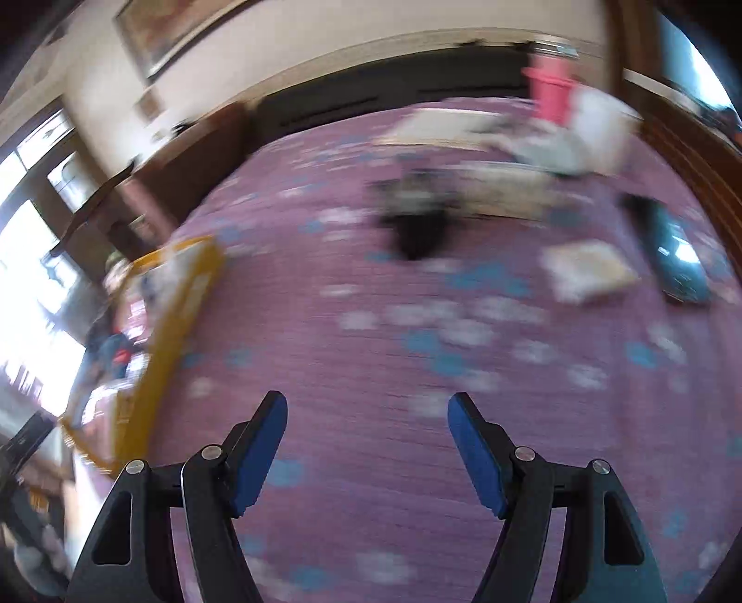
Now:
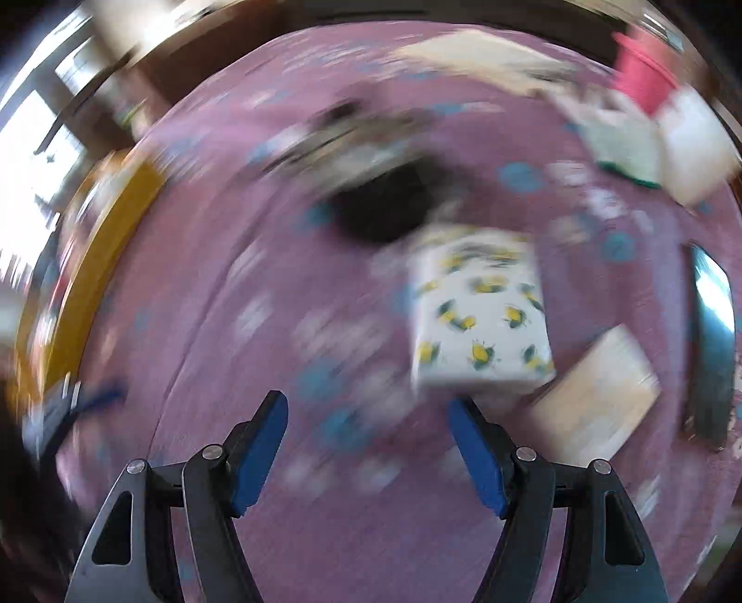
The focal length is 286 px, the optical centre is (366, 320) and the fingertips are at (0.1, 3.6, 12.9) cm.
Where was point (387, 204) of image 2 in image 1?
[434, 225]
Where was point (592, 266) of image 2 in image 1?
[554, 234]
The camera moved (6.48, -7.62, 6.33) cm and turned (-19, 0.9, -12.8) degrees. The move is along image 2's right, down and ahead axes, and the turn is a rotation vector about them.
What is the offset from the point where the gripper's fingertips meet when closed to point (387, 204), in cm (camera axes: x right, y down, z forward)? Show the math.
In image 1: (434, 225)
Lens distortion: too large to triangulate
Depth by eye ≈ 12.1 cm
Right of the camera ≈ 1.0 cm
Down from the camera ≈ -5.2 cm
Offset = (right, down, depth) - fingertips = (1.0, -5.2, 12.1) - (0.1, 3.6, 12.9) = (0.9, -8.8, -0.8) cm
Between the fingers? no
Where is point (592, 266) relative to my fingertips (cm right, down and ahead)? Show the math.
In image 1: (554, 234)
Lens distortion: significant, but it mostly cancels in the depth
With the camera's turn undone = (554, 234) rotated by (19, -0.9, 12.8) degrees = (602, 171)
Shift in y = 171 - 266 = -95 px
Pixels from centre = 171 - 320 = -149 px
Depth = (focal length * move down - pixels from centre * move ahead) / shift = (286 * (-7.62) - (-149) * 6.33) / (-95) = (-2179.32 - (-943.17)) / (-95) = -1236.15 / (-95) = 13.0 cm
Right of the camera ≈ 13.6 cm
Down from the camera ≈ -3.2 cm
Offset = (right, down, depth) - fingertips = (13.6, -3.2, 13.0) - (0.1, 3.6, 12.9) = (13.5, -6.8, 0.1) cm
Between the fingers? no
